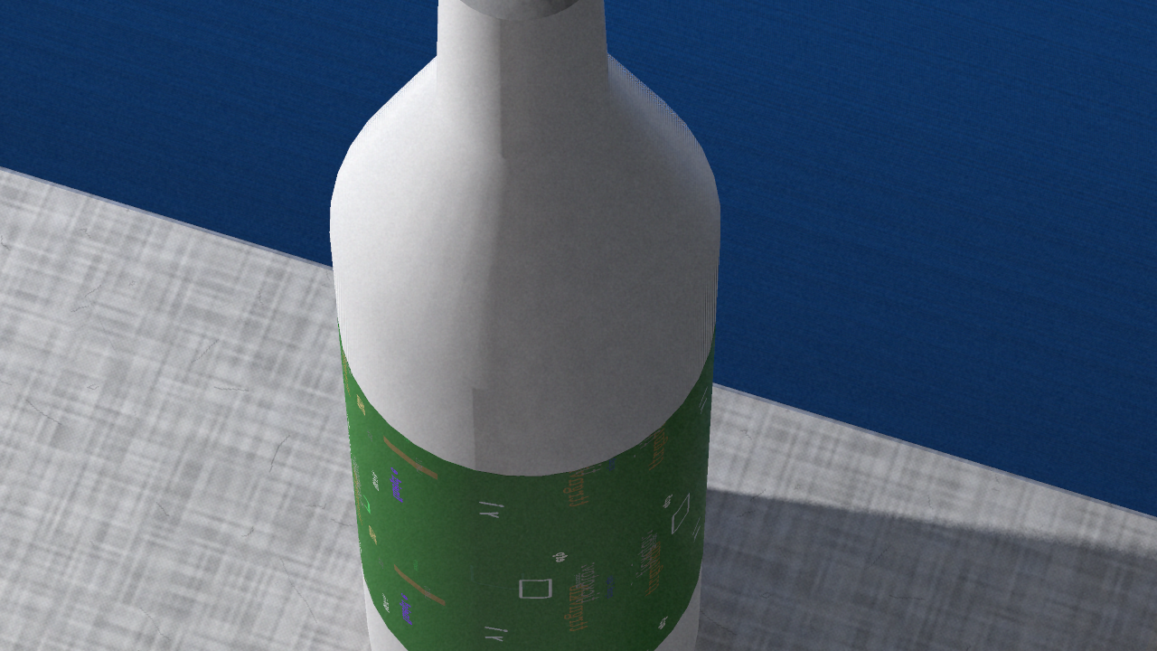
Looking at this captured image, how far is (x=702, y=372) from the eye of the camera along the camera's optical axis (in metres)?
0.94

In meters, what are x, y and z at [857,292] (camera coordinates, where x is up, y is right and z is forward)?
(0.013, 0.106, 1.783)

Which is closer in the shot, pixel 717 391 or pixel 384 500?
pixel 384 500

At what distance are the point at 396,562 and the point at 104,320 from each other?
15.0 centimetres

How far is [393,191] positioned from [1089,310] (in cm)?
88.2

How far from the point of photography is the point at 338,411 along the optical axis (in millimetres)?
1099

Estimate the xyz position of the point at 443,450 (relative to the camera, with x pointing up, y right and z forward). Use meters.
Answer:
(-0.025, -0.027, 0.923)

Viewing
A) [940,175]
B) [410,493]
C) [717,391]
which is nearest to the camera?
[410,493]

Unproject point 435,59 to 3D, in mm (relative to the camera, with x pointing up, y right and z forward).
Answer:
(50, -27, 878)

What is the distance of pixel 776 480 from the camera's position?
109.1 cm

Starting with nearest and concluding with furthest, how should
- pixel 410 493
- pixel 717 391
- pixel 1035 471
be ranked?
pixel 410 493 < pixel 717 391 < pixel 1035 471

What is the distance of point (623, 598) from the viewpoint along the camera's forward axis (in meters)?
0.99

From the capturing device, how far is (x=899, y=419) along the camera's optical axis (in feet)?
6.11

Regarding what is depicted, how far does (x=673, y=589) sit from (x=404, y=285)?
0.15 metres

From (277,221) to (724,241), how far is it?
0.687ft

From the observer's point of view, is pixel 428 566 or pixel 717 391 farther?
pixel 717 391

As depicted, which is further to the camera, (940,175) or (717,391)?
(940,175)

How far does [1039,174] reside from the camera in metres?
1.66

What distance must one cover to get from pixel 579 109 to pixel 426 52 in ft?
2.91

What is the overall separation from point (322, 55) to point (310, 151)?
78 mm

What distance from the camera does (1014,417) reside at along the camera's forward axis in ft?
6.00

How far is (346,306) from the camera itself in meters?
0.91

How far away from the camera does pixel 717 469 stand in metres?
1.09
